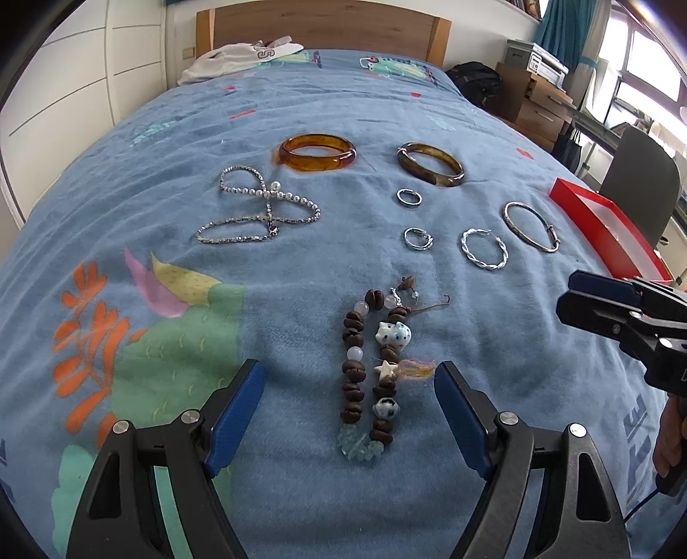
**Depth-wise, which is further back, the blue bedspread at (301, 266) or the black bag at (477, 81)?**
the black bag

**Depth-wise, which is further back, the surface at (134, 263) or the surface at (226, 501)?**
the surface at (134, 263)

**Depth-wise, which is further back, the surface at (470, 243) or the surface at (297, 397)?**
the surface at (470, 243)

